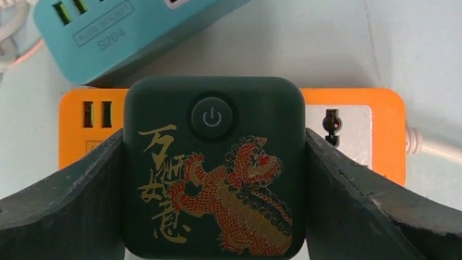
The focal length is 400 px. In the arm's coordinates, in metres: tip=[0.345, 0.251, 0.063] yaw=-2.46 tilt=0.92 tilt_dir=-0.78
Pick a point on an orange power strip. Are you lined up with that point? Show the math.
Orange power strip: pixel (91, 105)
Spot straight below the gripper: (216, 139)
Error right in the picture ~ -0.061 m
Error up in the picture ~ 0.012 m
Picture right, in the arm's axes = (cos(yaw), sin(yaw)) = (cos(-2.46), sin(-2.46)) = (-0.777, -0.630)
Picture up, in the arm's axes = (-sin(yaw), cos(yaw)) = (0.630, -0.777)
Move = error right * picture right + error up * picture up = -0.061 * (-0.777, -0.630) + 0.012 * (0.630, -0.777) = (0.055, 0.029) m
Goal = tip + move = (0.345, 0.251) + (0.055, 0.029) = (0.400, 0.280) m
Length of the move = sqrt(0.055**2 + 0.029**2) = 0.062 m
Lined up (within 0.02 m)? 0.062 >= 0.02, so no
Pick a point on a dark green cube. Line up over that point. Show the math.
Dark green cube: pixel (212, 174)
Spot straight below the gripper: (216, 139)
Error right in the picture ~ 0.005 m
Error up in the picture ~ -0.007 m
Picture right, in the arm's axes = (cos(yaw), sin(yaw)) = (cos(-2.46), sin(-2.46)) = (-0.777, -0.630)
Picture up, in the arm's axes = (-sin(yaw), cos(yaw)) = (0.630, -0.777)
Move = error right * picture right + error up * picture up = 0.005 * (-0.777, -0.630) + (-0.007) * (0.630, -0.777) = (-0.008, 0.002) m
Goal = tip + move = (0.345, 0.251) + (-0.008, 0.002) = (0.337, 0.253) m
Length of the move = sqrt((-0.008)**2 + 0.002**2) = 0.008 m
Lined up before moving (within 0.02 m)? 0.008 < 0.02, so yes
